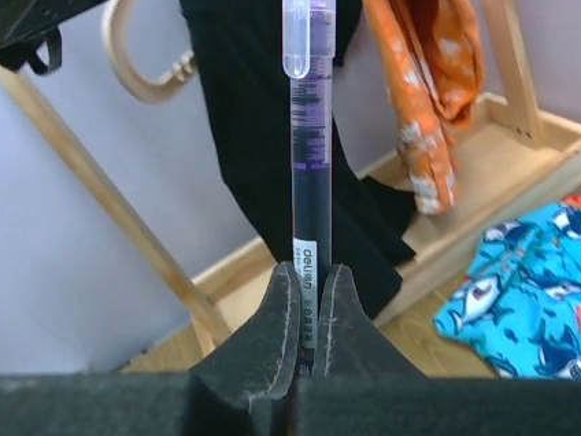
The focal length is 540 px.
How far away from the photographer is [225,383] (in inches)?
2.98

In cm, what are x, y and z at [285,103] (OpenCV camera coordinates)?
(-0.3, -9.7, 45.8)

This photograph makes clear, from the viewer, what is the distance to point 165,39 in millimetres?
671

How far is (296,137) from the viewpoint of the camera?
0.126 meters

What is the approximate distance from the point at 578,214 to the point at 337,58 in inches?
15.19

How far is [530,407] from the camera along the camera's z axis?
3.2 cm

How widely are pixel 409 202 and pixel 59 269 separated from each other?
0.496m

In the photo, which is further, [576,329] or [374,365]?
[576,329]

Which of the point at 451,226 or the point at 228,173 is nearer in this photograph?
the point at 228,173

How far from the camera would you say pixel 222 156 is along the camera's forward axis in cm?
45.3

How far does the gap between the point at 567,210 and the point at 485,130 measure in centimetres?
26.9

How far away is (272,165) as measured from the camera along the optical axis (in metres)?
0.460

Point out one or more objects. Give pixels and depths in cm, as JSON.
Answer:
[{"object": "pen", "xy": [307, 81], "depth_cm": 12.1}]

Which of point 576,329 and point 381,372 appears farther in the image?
point 576,329

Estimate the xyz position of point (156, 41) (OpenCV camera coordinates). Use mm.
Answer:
(-162, -216, 670)

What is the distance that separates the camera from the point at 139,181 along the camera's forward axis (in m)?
0.755

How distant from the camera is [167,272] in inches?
25.05

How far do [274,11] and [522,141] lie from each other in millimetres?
461
